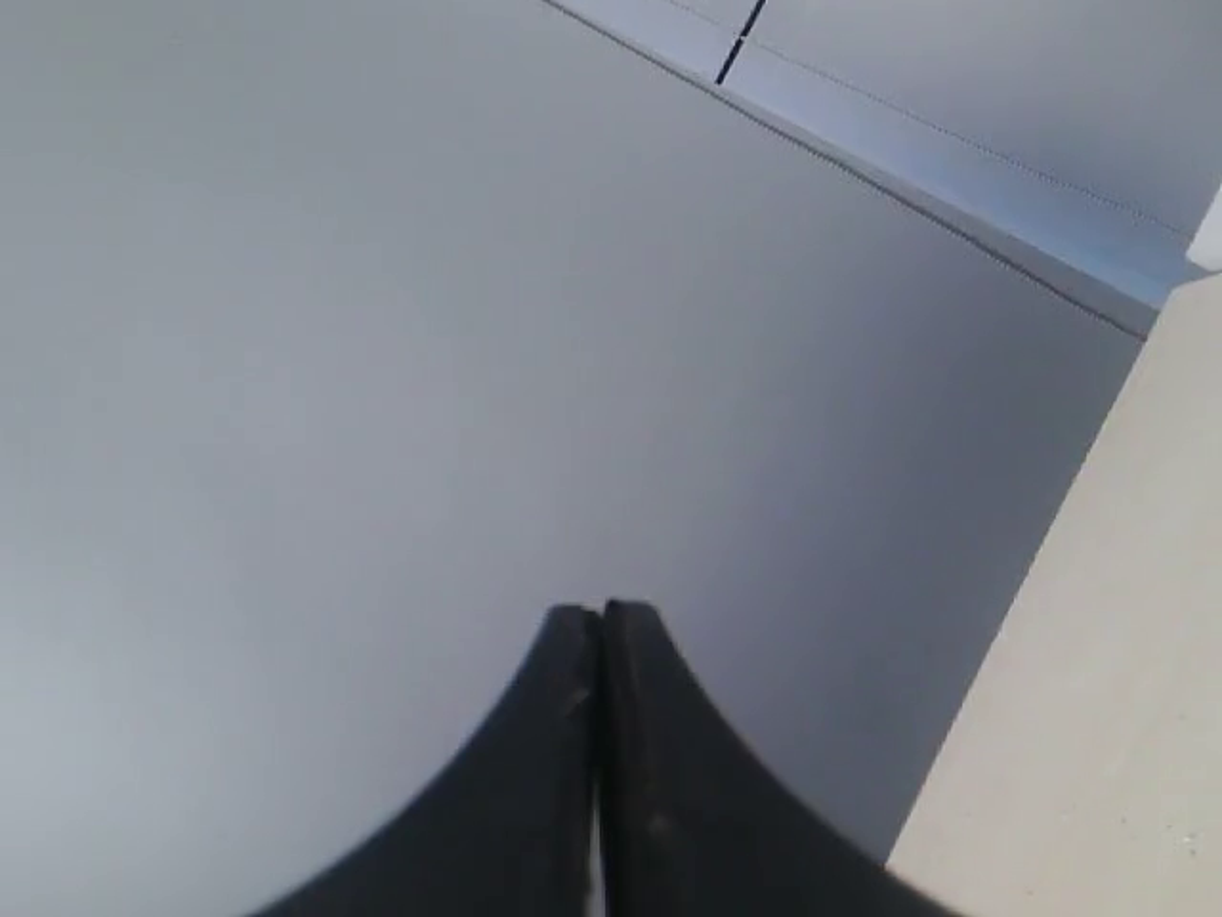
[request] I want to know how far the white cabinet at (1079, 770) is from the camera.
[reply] 51.2 centimetres.
